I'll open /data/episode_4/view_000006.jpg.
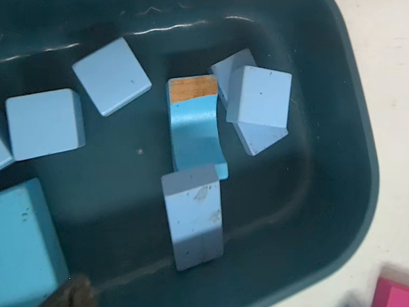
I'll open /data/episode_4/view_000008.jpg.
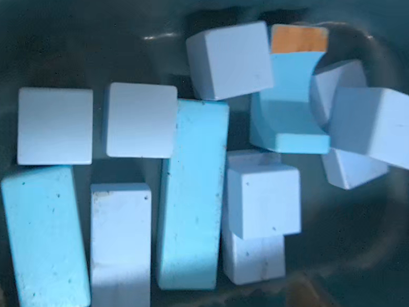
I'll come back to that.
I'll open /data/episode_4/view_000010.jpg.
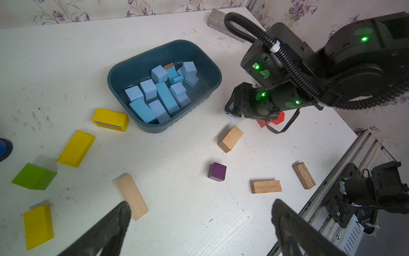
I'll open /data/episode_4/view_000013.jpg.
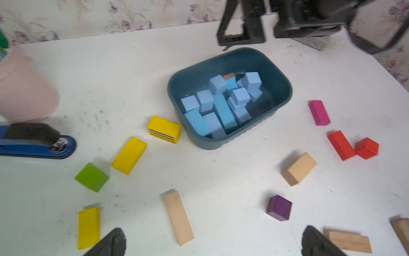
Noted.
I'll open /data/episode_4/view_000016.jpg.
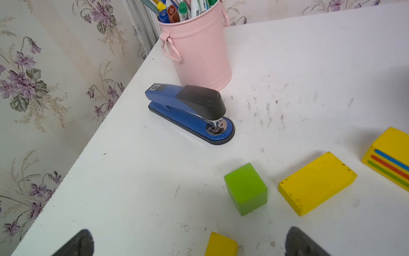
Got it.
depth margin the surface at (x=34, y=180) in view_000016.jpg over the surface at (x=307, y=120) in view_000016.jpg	4.5 centimetres
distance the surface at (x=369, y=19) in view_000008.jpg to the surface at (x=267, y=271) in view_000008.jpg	14.0 centimetres
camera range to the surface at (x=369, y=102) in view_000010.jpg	15.2 centimetres
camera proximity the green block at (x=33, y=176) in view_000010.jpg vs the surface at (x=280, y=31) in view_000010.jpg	the surface at (x=280, y=31) in view_000010.jpg
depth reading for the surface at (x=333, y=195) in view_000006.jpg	23.9 centimetres
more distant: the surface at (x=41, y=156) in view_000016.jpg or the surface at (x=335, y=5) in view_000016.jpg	the surface at (x=335, y=5) in view_000016.jpg
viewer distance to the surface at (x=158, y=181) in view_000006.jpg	24.4 centimetres
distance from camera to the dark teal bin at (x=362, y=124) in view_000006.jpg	19.7 centimetres
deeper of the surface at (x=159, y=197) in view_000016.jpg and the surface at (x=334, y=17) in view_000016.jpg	the surface at (x=334, y=17) in view_000016.jpg
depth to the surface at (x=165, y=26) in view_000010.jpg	48.3 centimetres
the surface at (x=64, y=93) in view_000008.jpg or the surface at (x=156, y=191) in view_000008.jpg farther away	the surface at (x=156, y=191) in view_000008.jpg
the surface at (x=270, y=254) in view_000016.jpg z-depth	17.2 centimetres
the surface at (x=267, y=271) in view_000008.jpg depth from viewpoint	20.2 centimetres
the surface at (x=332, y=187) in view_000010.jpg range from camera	40.1 centimetres
